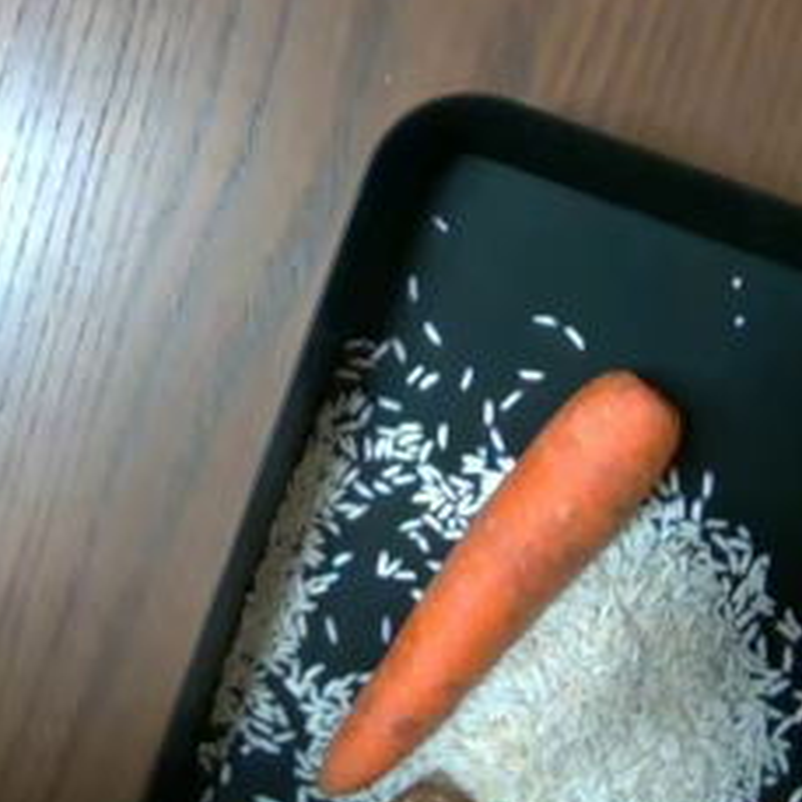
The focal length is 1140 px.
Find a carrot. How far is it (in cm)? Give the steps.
Position in the image: (576, 488)
Edges: (323, 790), (653, 394)
Apparent size = sqrt((653 - 323)**2 + (790 - 394)**2) = 515 px
Real size ~ 13.6 cm
Depth = focal length * real size / apparent size = 1140 * 13.6 / 515 = 30.1 cm
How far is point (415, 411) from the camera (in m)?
0.304
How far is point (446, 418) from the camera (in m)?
0.303
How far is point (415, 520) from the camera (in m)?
0.305
